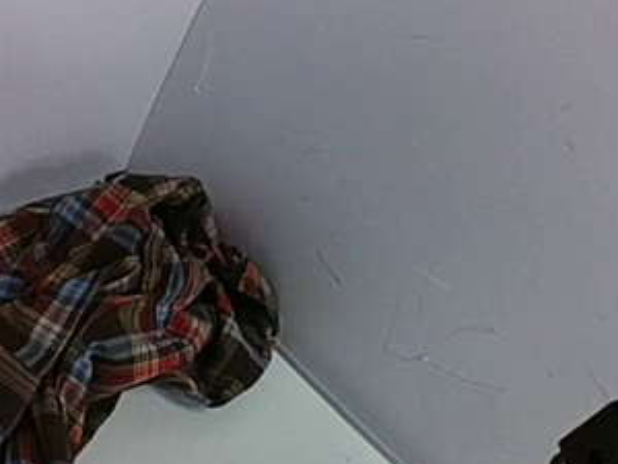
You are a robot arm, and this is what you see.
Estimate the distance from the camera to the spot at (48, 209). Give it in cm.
67.4
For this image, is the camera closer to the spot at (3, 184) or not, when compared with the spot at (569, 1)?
No
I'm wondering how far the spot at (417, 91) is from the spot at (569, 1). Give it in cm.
17.2
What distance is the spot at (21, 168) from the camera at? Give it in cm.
74.4
